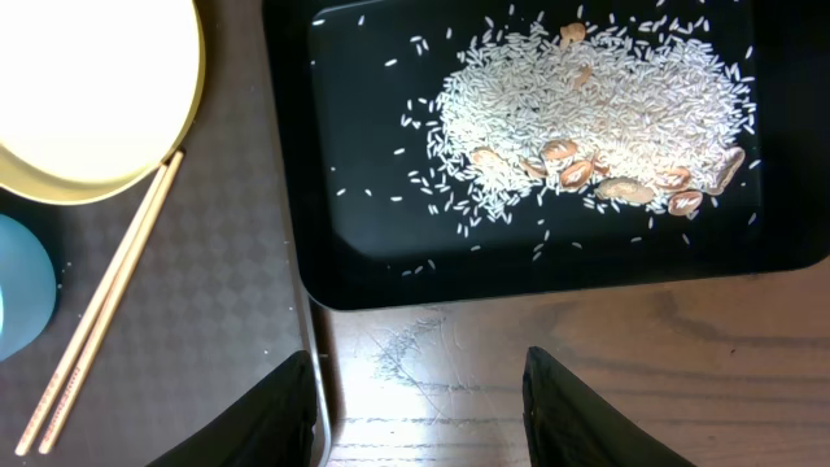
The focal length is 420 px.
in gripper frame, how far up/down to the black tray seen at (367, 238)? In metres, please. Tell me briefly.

Move the gripper 0.041 metres down.

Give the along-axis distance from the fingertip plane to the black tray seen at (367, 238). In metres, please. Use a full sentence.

Ignoring sideways offset, the black tray seen at (367, 238) is ahead of the fingertips along the approach axis by 0.165 metres.

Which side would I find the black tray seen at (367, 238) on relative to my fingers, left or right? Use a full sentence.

To line up with the black tray seen at (367, 238), the gripper must shift left.

